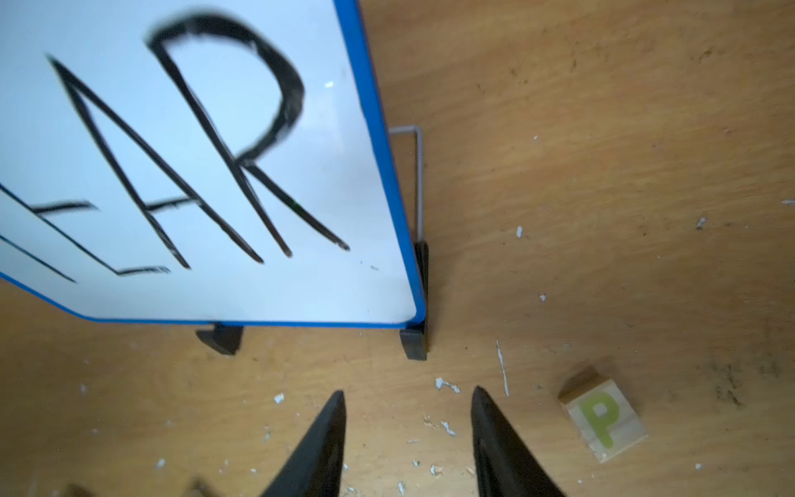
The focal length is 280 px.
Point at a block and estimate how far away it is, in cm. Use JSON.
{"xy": [600, 411], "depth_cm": 16.0}
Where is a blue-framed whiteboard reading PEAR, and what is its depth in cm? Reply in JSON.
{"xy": [200, 194], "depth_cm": 12.5}
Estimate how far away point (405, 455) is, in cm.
17.6
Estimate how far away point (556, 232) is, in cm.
19.6
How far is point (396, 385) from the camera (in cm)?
18.9
